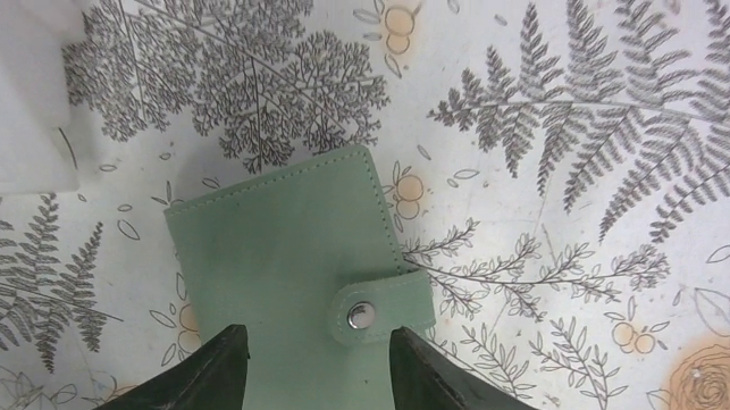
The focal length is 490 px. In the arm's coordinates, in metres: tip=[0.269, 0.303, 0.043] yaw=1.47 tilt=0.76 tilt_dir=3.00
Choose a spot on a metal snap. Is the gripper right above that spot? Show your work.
Metal snap: pixel (360, 317)
Where the gripper would land: (316, 322)
Error right in the image ≈ 0.016 m
Error up in the image ≈ 0.003 m
Image right, in the arm's axes = (cos(yaw), sin(yaw)) = (cos(1.47), sin(1.47)) = (0.101, 0.995)
Image up, in the arm's axes = (-sin(yaw), cos(yaw)) = (-0.995, 0.101)
Move = error right × image right + error up × image up = 0.016 × (0.101, 0.995) + 0.003 × (-0.995, 0.101) = (-0.001, 0.016) m
New position = tip + move = (0.269, 0.303) + (-0.001, 0.016) = (0.268, 0.319) m
Distance to move = √((-0.001)² + 0.016²) = 0.016 m
Lined up (within 0.02 m)? 0.016 < 0.02, so yes
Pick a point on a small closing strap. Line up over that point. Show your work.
Small closing strap: pixel (397, 295)
Where the gripper would land: (316, 322)
Error right in the image ≈ 0.029 m
Error up in the image ≈ 0.009 m
Image right, in the arm's axes = (cos(yaw), sin(yaw)) = (cos(1.47), sin(1.47)) = (0.101, 0.995)
Image up, in the arm's axes = (-sin(yaw), cos(yaw)) = (-0.995, 0.101)
Move = error right × image right + error up × image up = 0.029 × (0.101, 0.995) + 0.009 × (-0.995, 0.101) = (-0.006, 0.030) m
New position = tip + move = (0.269, 0.303) + (-0.006, 0.030) = (0.263, 0.333) m
Distance to move = √((-0.006)² + 0.030²) = 0.031 m
Lined up before moving (within 0.02 m)? 0.031 ≥ 0.02, so no
